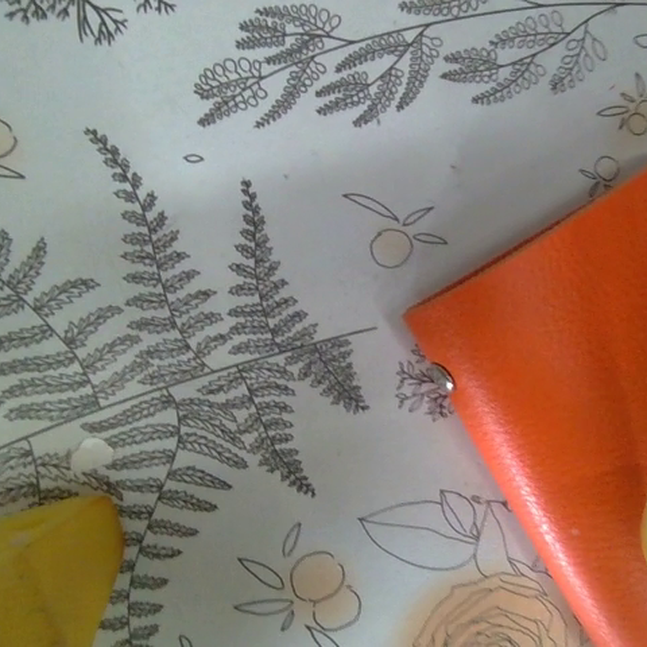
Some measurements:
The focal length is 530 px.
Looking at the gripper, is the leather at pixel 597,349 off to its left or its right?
Right.
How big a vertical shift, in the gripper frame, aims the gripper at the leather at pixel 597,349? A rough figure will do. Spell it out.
Up one inch.
